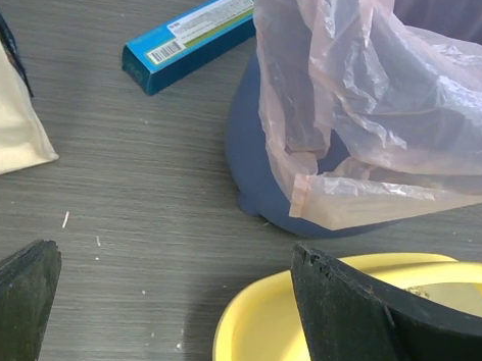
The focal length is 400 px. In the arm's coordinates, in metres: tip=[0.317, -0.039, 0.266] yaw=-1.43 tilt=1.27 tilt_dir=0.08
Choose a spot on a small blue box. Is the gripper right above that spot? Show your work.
Small blue box: at (181, 45)
Where the gripper would land: (127, 320)
Gap right in the image ≈ 0.042 m
Gap up in the image ≈ 0.289 m
Image right, in the arm's axes = (cos(yaw), sin(yaw)) = (cos(-1.43), sin(-1.43)) = (0.140, -0.990)
Image up, in the arm's axes = (-sin(yaw), cos(yaw)) = (0.990, 0.140)
Move = gap right · image right + gap up · image up = 0.042 · (0.140, -0.990) + 0.289 · (0.990, 0.140) = (0.292, -0.001) m
Goal = tip + move = (0.317, -0.039) + (0.292, -0.001) = (0.609, -0.040) m
Distance to move = √(0.292² + (-0.001)²) = 0.292 m
Lined up (within 0.02 m)? 0.292 ≥ 0.02, so no
